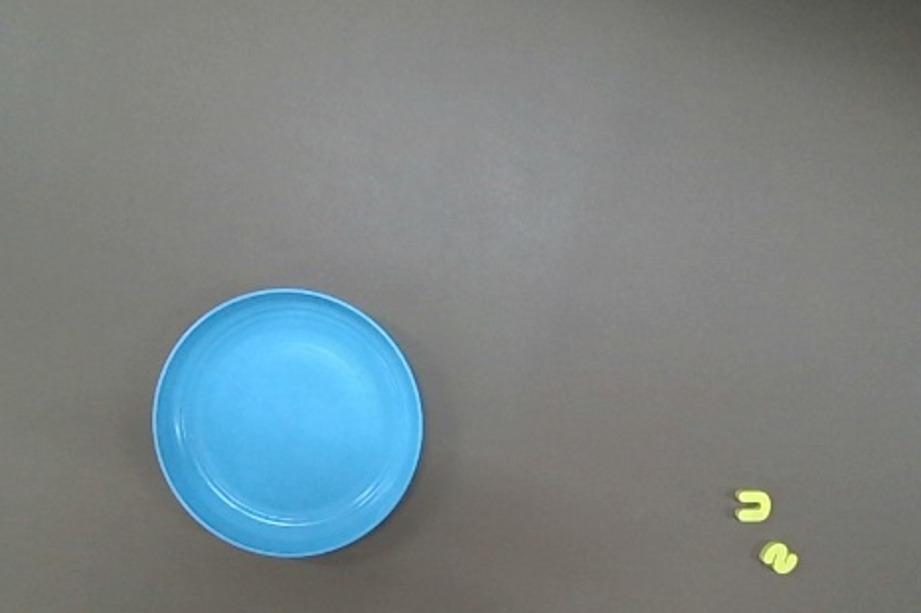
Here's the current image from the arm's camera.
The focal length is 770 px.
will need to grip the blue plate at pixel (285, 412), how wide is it 20 centimetres
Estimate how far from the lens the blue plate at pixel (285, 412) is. 58 centimetres
